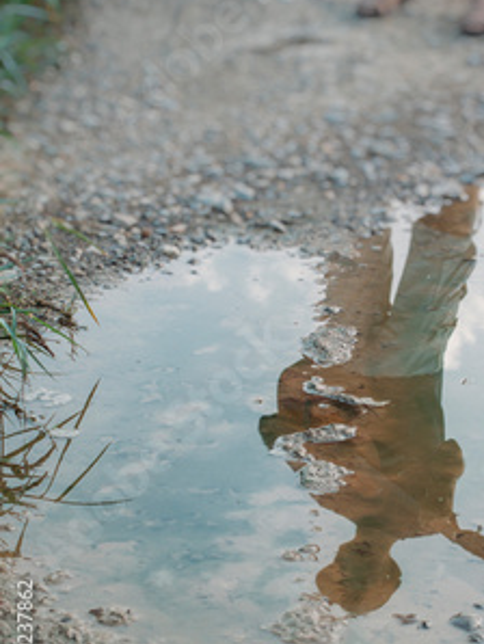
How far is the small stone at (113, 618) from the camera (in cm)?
198.3
